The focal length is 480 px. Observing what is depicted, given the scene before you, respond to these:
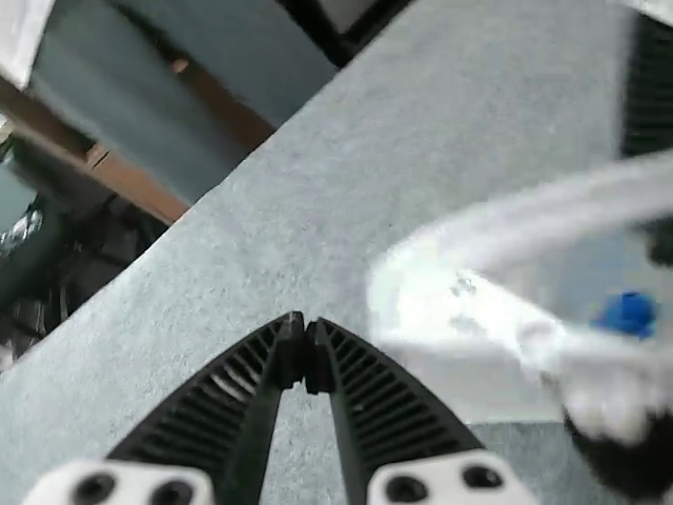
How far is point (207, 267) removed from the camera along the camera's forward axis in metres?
0.508

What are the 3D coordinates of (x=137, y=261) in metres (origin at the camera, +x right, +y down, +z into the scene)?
(-0.230, 0.018, 0.582)

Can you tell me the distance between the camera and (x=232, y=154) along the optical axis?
39.65 inches

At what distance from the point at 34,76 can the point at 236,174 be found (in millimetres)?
537

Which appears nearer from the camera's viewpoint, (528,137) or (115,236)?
(528,137)

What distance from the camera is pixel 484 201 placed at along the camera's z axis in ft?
1.229

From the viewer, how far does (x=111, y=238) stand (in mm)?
1992

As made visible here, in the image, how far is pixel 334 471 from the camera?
0.332 metres

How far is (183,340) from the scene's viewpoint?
475 mm

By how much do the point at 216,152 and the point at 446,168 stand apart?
26.27 inches

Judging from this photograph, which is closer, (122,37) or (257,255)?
(257,255)

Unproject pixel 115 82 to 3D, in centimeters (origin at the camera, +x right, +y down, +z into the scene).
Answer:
(-37.6, -29.2, 85.5)

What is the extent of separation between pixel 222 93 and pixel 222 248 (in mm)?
661

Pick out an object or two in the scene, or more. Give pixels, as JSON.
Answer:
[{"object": "pouch", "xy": [473, 285]}]

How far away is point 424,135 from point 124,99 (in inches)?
25.44

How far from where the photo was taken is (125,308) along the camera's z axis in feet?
1.799

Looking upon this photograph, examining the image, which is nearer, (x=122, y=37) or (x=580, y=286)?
(x=580, y=286)

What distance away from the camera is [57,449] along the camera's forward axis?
19.36 inches
